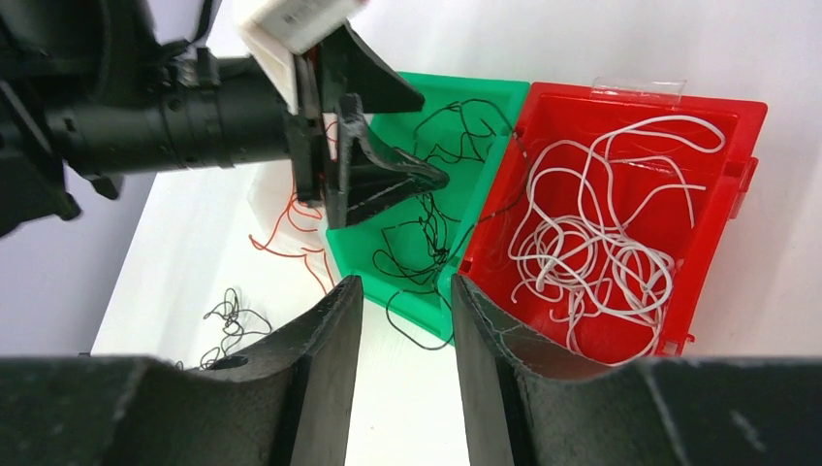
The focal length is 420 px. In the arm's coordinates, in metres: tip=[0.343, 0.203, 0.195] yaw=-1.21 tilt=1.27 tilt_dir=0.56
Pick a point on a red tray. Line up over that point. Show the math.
Red tray: pixel (737, 108)
Spot straight below the gripper: (547, 327)
Error right in the image ≈ 0.121 m
Error up in the image ≈ 0.088 m
Image right, in the arm's axes = (cos(yaw), sin(yaw)) = (cos(-1.21), sin(-1.21)) = (0.353, -0.936)
Image up, in the arm's axes = (-sin(yaw), cos(yaw)) = (0.936, 0.353)
Move = error right * image right + error up * image up = 0.121 * (0.353, -0.936) + 0.088 * (0.936, 0.353) = (0.125, -0.082) m
New position = tip + move = (0.343, 0.203) + (0.125, -0.082) = (0.468, 0.121) m
Length of the move = sqrt(0.125^2 + (-0.082)^2) = 0.149 m
Already lined up (within 0.02 m)? 0.149 >= 0.02, so no
